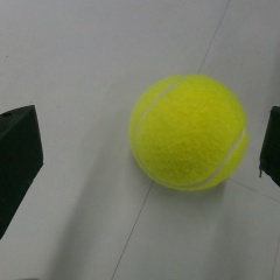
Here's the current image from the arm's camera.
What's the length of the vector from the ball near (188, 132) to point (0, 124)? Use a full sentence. Going straight from the ball near (188, 132) to point (0, 124) covers 78 mm.
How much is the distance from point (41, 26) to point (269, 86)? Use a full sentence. Point (269, 86) lies at a distance from point (41, 26) of about 197 mm.
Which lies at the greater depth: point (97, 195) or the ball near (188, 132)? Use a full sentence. Depth comparison of point (97, 195) and the ball near (188, 132): the farther is point (97, 195).
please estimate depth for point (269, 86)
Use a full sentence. From the lens, point (269, 86) is about 218 mm away.
